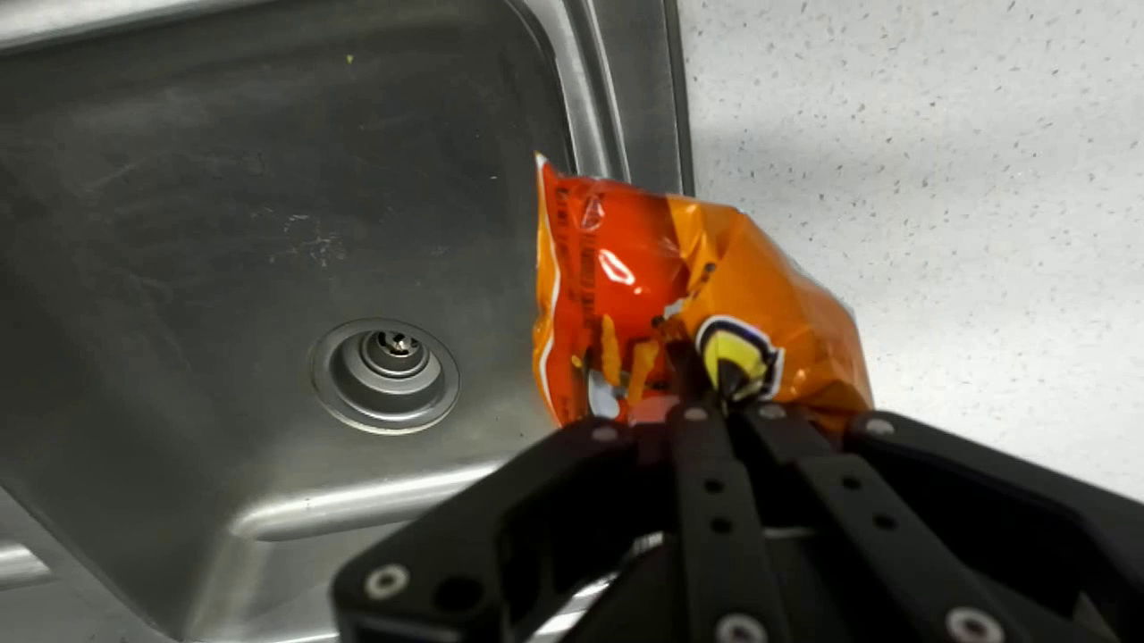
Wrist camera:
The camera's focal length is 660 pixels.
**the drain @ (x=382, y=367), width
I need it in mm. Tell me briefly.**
In reality, the drain @ (x=382, y=367) is 114 mm wide.

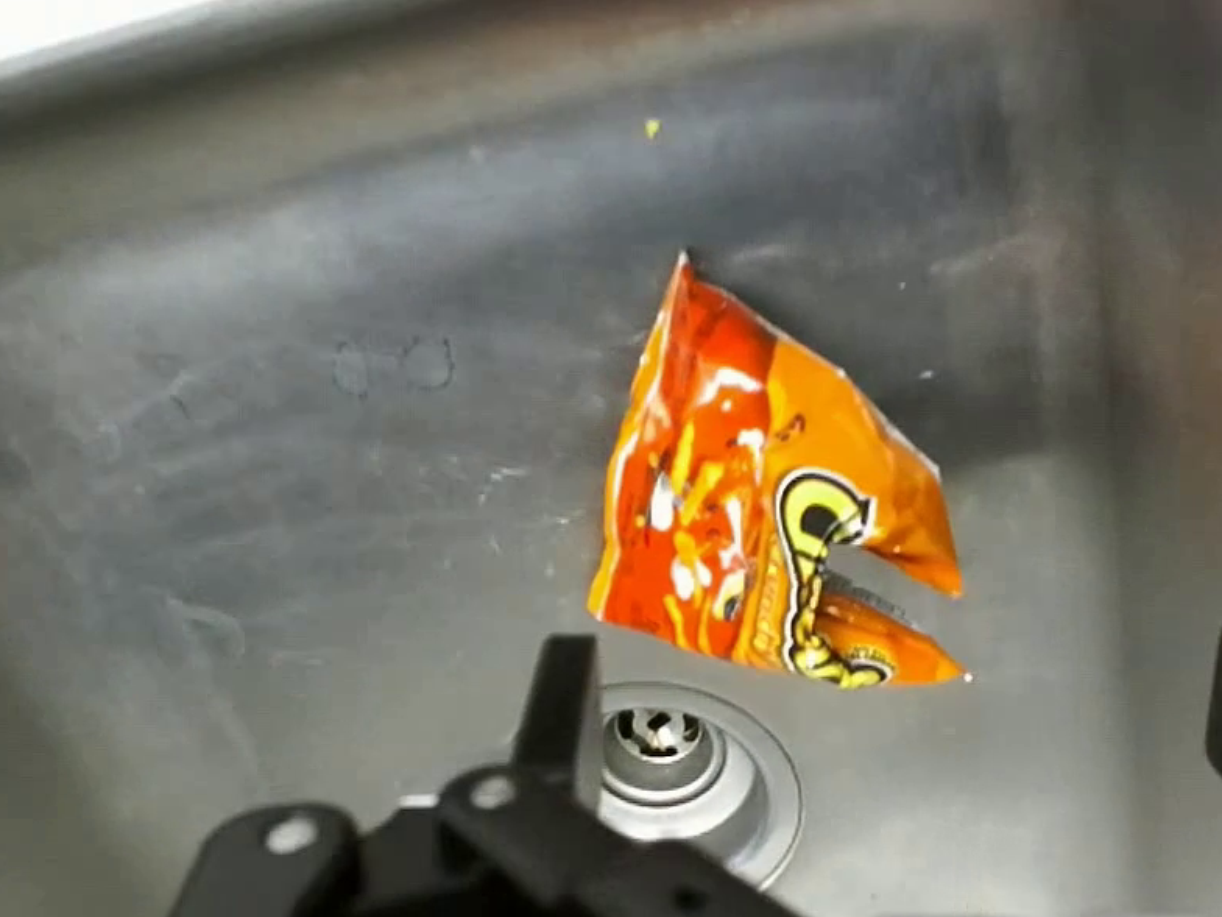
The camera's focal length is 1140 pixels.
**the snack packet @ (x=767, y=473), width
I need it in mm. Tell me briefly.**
In reality, the snack packet @ (x=767, y=473) is 91 mm wide.

